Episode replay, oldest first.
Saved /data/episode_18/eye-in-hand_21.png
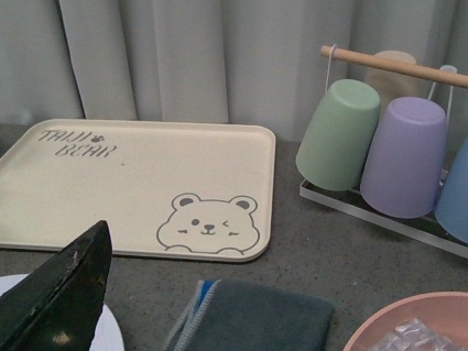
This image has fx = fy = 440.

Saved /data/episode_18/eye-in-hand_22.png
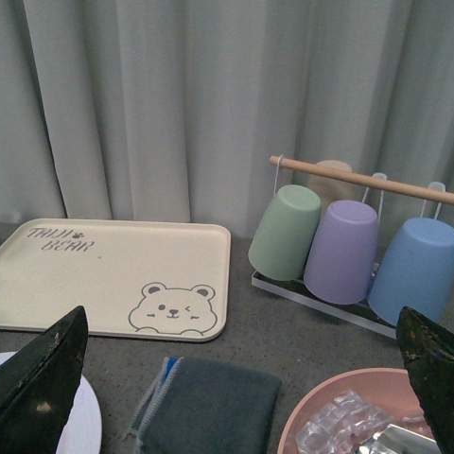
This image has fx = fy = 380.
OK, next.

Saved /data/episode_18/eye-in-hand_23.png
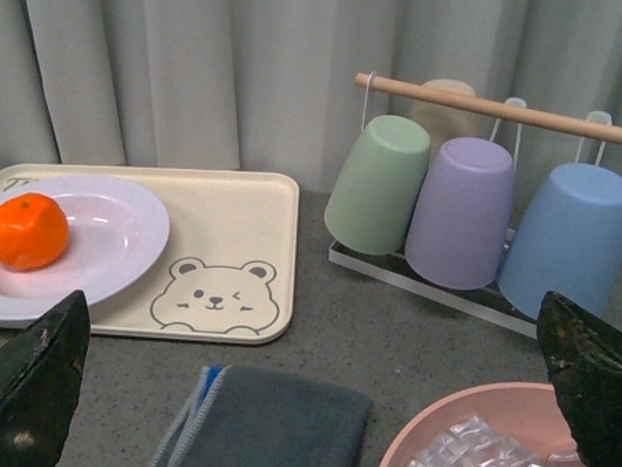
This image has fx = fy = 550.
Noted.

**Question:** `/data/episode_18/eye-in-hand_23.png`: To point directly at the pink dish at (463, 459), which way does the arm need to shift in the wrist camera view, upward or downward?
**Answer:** Down

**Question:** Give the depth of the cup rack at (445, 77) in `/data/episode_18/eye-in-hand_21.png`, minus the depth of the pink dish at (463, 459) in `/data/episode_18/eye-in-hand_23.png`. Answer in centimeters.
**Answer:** 18.6 cm

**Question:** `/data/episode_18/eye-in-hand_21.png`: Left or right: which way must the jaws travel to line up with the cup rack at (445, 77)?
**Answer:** Right

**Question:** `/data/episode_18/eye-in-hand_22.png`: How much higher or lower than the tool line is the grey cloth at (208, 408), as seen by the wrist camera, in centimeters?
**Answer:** Down: 26.3 cm

